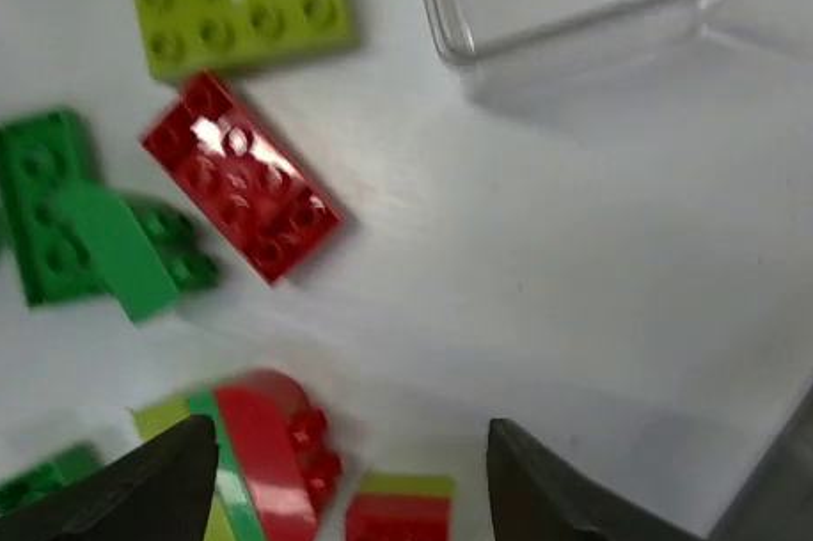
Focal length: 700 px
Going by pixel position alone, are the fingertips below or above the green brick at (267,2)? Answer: below
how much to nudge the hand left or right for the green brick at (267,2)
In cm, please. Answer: left 2.7
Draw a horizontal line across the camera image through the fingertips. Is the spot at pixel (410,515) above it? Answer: no
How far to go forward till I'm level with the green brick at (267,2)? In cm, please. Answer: 12.8
